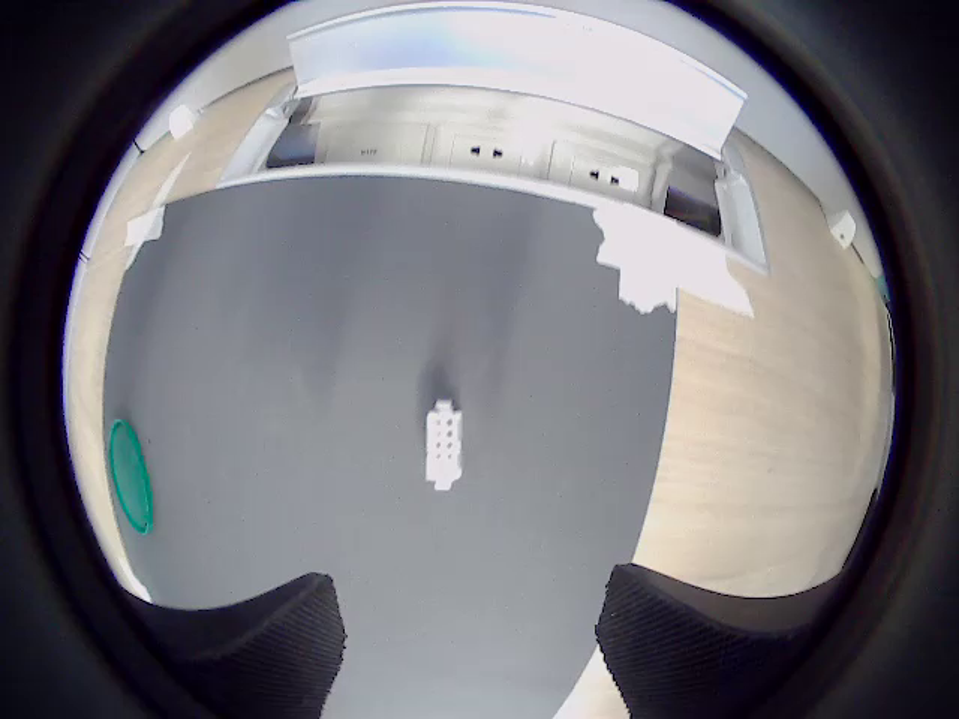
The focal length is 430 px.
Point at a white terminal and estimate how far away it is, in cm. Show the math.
Pixel: (444, 420)
Edge pixels: (444, 400), (444, 490)
Size in the image = 490 - 400 = 90 px
Actual size ~ 3.2 cm
Depth = focal length * actual size / size in the image = 430 * 3.2 / 90 = 15.3 cm
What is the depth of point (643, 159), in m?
0.268
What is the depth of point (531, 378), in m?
0.167
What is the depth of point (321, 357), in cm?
16.7
